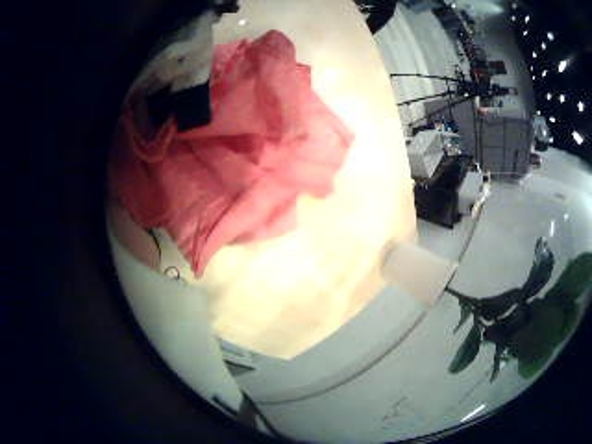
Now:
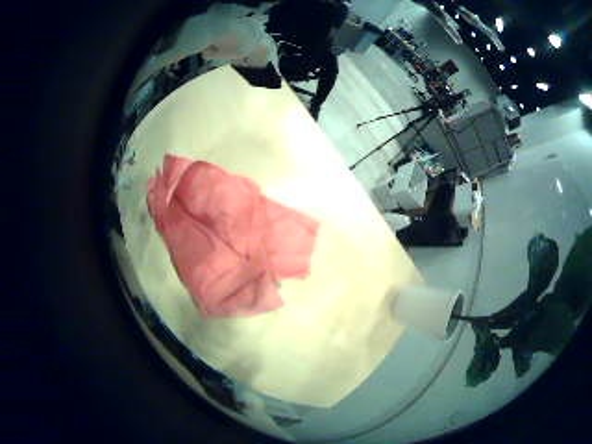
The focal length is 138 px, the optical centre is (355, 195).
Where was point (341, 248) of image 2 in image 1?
[362, 174]
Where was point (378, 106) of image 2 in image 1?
[417, 65]
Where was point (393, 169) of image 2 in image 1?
[411, 131]
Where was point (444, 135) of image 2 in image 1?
[473, 121]
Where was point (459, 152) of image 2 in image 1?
[481, 144]
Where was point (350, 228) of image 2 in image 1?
[377, 155]
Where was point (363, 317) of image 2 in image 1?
[357, 261]
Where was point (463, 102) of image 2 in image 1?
[500, 103]
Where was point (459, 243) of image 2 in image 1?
[450, 225]
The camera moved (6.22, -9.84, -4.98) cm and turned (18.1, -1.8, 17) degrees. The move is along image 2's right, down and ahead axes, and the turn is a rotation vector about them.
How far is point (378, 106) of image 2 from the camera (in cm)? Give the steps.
Match in image 1: (417, 65)
Lens distortion: too large to triangulate
Depth ≈ 190.8 cm
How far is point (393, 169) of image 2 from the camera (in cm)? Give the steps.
Match in image 1: (411, 131)
Lens distortion: too large to triangulate
Depth ≈ 173.0 cm
